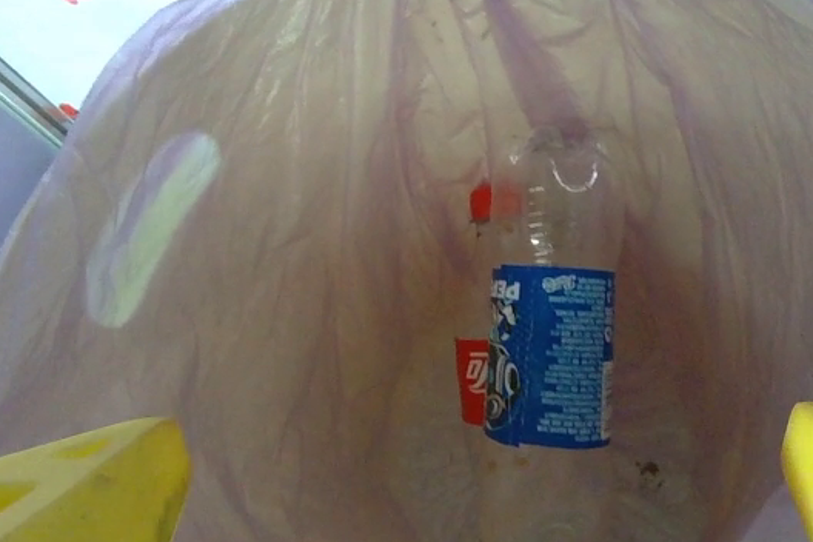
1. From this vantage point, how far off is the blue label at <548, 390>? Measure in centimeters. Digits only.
25.7
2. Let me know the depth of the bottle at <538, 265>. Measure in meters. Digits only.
0.269
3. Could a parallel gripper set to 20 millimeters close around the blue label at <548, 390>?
no
